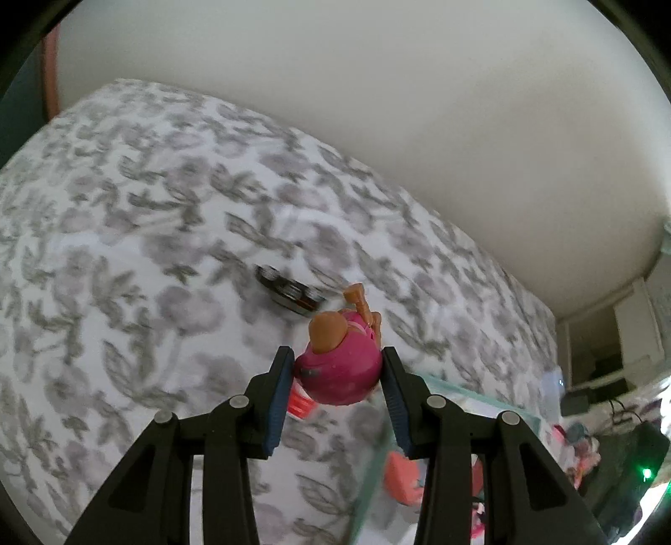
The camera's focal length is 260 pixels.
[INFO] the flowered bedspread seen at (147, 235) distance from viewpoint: 218 millimetres
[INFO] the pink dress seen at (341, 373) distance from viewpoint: 94 millimetres
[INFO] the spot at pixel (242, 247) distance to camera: 254 millimetres
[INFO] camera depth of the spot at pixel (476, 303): 350 millimetres
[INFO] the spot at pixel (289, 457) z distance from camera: 188 millimetres
